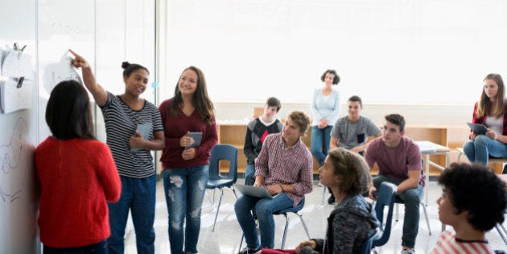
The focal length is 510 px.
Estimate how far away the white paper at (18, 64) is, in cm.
195.8
